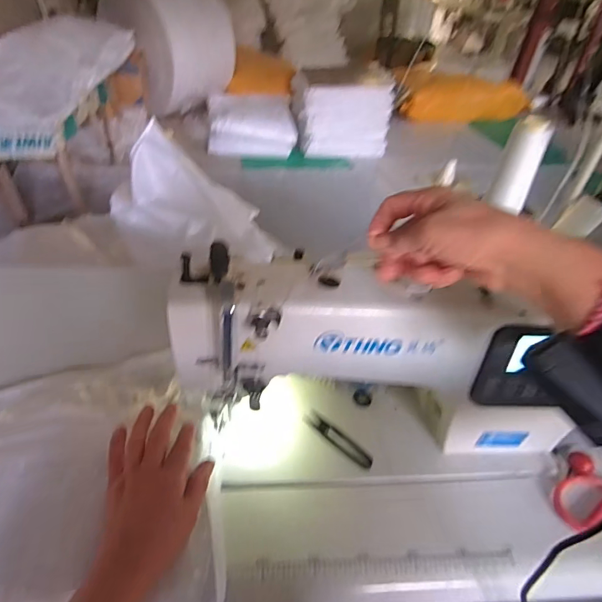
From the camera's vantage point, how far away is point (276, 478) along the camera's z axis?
50.1 cm

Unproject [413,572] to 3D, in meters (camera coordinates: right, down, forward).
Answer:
(0.111, 0.272, 0.450)

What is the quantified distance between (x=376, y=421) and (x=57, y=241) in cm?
134.3

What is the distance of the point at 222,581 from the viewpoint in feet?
1.365

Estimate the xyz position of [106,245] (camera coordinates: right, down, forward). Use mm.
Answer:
(-713, -204, 1511)

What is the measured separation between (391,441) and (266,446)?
6.11 inches

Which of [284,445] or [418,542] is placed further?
[284,445]

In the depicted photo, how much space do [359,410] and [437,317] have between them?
8.44 inches

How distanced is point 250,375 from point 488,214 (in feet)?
0.850

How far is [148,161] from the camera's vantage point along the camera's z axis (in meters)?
1.200

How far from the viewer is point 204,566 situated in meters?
0.419

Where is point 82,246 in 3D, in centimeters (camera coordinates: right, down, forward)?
(-75.9, -19.0, 142.8)

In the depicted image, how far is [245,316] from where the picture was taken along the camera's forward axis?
0.382 metres

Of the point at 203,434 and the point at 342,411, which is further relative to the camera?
the point at 342,411

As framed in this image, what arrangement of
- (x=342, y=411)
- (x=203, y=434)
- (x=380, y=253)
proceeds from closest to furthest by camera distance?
(x=380, y=253) → (x=203, y=434) → (x=342, y=411)

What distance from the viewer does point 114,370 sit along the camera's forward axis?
0.581 meters

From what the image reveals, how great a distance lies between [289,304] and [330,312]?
39 mm

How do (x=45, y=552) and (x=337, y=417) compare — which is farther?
(x=337, y=417)

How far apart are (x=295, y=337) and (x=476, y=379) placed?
194 millimetres

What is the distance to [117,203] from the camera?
121.1 cm

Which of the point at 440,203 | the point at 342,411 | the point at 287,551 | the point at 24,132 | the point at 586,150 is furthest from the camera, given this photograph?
the point at 24,132

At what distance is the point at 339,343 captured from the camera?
1.364 feet

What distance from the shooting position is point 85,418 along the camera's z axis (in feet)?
1.563
